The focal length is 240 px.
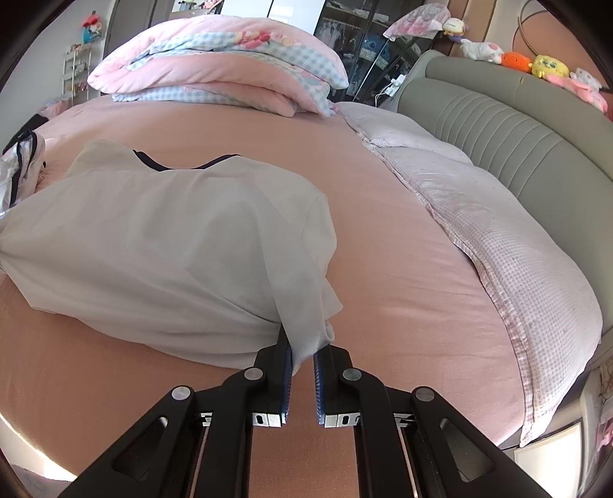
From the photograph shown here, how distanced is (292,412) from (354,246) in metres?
0.175

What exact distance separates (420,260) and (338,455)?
22.7 centimetres

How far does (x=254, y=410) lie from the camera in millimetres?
63

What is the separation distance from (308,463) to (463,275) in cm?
28.2

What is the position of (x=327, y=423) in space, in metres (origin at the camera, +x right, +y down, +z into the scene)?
(0.007, 0.050, 0.063)

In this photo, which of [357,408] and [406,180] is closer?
[357,408]

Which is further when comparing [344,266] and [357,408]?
[344,266]

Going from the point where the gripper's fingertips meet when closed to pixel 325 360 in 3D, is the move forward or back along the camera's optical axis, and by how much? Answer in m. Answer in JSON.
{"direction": "back", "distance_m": 0.041}

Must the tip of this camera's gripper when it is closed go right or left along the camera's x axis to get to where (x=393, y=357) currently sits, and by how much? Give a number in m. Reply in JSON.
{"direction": "right", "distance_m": 0.064}

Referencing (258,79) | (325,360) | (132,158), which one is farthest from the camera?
(258,79)

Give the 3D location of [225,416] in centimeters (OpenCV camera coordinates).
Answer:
(-2.3, 4.2, 5.4)

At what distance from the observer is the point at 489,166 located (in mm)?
547

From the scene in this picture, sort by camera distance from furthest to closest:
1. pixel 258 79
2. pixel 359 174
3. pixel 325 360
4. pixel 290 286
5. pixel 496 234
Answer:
pixel 258 79 → pixel 359 174 → pixel 496 234 → pixel 290 286 → pixel 325 360

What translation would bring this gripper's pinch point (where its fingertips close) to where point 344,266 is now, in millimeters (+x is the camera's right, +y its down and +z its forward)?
(35, -37, 88)

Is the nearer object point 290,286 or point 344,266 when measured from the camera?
point 290,286

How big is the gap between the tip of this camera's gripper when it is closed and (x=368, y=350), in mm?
58

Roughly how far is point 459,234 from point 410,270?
0.153 m

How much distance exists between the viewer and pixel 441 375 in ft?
0.505

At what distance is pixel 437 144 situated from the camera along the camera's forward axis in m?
0.625

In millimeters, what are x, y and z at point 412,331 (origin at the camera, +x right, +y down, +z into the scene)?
(90, 55, 180)

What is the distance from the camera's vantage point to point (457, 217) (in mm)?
317

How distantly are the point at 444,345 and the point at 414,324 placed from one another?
0.037 meters

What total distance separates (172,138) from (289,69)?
42.1 centimetres

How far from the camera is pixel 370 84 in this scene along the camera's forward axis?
5.007 ft

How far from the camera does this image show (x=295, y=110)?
0.621 metres

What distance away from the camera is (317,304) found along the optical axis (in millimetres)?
107

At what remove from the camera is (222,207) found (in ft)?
0.478
